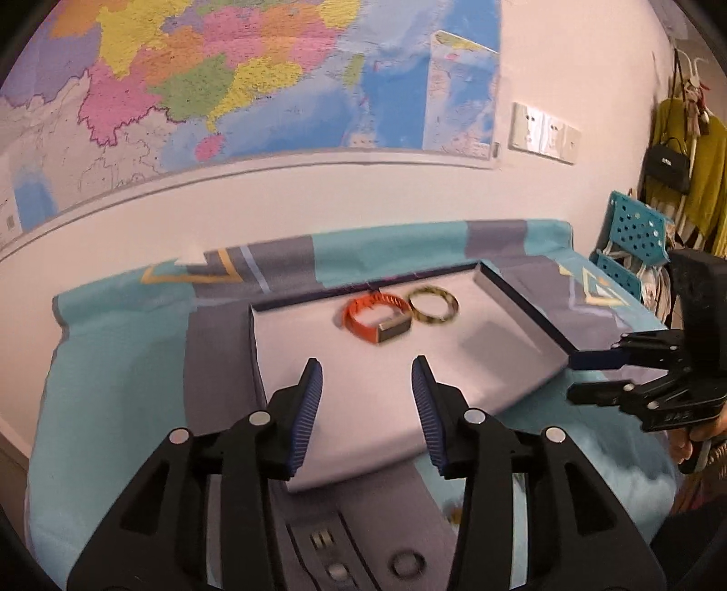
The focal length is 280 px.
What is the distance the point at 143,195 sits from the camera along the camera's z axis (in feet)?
0.795

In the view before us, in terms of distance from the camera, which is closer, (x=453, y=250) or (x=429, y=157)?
(x=429, y=157)

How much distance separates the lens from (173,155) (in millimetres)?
235

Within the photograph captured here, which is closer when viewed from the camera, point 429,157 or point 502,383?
point 502,383

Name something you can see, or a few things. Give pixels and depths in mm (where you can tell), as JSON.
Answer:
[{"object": "shallow white tray", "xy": [523, 303], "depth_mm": 299}, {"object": "orange wristband", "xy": [364, 316]}, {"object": "small ring", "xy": [409, 566]}]

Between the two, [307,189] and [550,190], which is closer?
[307,189]

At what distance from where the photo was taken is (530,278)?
0.387 meters

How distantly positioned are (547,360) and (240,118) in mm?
438

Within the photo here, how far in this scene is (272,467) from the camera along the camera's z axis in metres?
0.061

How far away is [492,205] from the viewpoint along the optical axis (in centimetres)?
44.9

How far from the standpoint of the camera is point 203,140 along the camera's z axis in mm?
242

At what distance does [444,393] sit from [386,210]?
33.1 cm

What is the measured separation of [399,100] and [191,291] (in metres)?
0.367

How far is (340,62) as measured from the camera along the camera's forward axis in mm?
243

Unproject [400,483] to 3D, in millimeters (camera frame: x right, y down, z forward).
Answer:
(24, 135, 165)

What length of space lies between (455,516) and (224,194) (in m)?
0.390

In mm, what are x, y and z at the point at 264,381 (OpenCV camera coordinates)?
(-90, 78, 227)

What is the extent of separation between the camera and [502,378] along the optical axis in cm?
24.0
